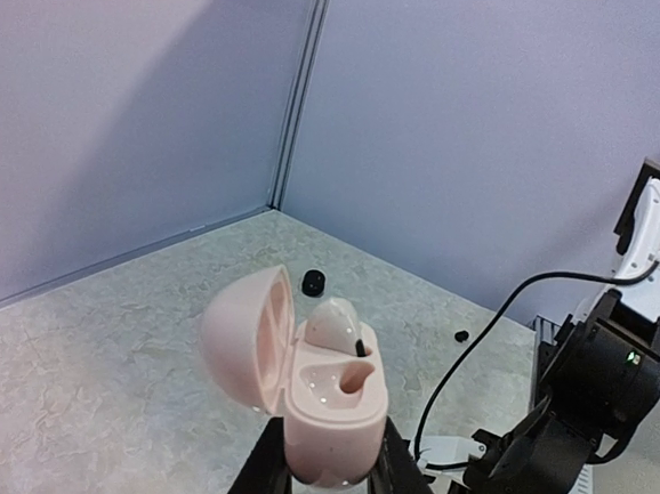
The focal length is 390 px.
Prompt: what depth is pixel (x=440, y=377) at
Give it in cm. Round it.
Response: Roughly 57 cm.

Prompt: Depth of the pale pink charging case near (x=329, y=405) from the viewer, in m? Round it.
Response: Roughly 0.07 m.

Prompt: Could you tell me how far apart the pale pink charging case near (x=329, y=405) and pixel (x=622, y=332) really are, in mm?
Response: Roughly 249 mm.

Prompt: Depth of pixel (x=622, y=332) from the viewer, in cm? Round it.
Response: Roughly 21 cm.

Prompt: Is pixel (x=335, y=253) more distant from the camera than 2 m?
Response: No.

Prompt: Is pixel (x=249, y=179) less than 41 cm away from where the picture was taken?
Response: No.

